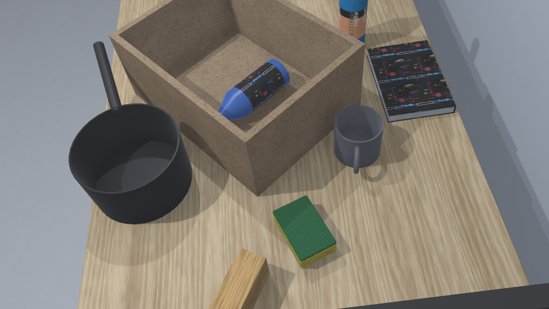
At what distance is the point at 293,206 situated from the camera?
87.6 centimetres

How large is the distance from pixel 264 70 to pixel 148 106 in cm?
24.9

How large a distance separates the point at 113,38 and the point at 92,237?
1.267ft

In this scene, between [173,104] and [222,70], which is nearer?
[173,104]

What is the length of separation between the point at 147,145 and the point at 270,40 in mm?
358

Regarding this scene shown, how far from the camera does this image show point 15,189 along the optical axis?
2.111 m

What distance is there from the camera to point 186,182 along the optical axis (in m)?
0.942

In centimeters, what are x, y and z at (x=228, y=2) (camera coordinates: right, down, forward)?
(-10.7, -35.1, 114.9)

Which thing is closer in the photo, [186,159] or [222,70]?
[186,159]

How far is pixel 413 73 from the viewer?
1054mm

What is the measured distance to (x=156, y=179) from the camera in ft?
2.771

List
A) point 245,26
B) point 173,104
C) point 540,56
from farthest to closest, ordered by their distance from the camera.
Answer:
point 245,26
point 540,56
point 173,104

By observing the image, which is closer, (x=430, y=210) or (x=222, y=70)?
(x=430, y=210)

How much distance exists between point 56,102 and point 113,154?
5.163 feet

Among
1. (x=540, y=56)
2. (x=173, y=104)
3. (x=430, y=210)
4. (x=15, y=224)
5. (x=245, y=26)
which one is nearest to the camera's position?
(x=430, y=210)

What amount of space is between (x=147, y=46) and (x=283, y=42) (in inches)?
11.42

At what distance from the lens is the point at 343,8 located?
1050mm

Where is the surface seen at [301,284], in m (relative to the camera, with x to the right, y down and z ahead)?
(0.044, 0.216, 0.831)

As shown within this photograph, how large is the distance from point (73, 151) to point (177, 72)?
1.108 ft

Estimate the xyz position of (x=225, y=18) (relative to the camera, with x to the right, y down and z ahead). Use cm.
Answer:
(-11.6, -32.0, 117.6)

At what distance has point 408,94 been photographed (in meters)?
1.022

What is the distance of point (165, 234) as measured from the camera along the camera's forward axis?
908 mm

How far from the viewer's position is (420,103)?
100.5cm
